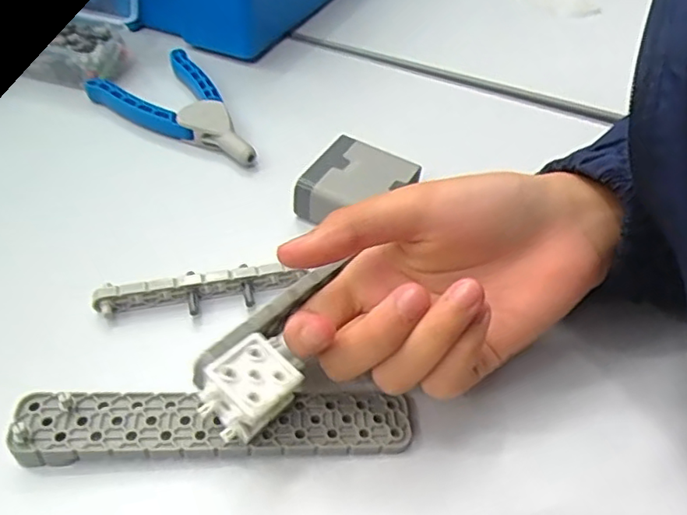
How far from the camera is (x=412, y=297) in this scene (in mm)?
214

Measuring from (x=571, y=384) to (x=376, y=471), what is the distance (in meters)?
0.097

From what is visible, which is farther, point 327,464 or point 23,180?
point 23,180

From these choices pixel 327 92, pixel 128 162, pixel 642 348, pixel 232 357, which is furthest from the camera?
pixel 327 92

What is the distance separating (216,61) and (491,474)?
1.100 ft

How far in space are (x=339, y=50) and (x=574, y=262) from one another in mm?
293

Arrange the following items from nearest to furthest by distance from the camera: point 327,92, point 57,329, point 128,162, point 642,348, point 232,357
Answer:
point 232,357, point 642,348, point 128,162, point 327,92, point 57,329

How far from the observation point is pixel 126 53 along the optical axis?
41.8 centimetres

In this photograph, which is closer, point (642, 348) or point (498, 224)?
point (498, 224)

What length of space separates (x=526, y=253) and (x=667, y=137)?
0.070m

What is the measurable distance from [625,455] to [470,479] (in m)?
0.065

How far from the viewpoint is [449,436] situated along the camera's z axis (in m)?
0.243

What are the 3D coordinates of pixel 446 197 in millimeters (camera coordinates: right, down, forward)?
(40, -24, 233)

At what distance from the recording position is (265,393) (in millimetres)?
217

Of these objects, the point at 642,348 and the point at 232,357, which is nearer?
the point at 232,357

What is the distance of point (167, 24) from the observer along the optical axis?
0.481 metres

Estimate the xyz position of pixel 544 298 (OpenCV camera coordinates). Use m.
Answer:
(0.080, 0.016, 0.239)

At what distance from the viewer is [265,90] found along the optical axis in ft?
1.417

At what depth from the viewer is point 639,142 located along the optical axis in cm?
19.2

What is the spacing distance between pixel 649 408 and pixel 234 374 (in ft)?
0.580

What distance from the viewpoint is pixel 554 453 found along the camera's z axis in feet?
0.788

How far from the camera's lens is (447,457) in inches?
9.33

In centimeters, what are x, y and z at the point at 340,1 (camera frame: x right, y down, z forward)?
(-0.2, -22.0, 51.4)
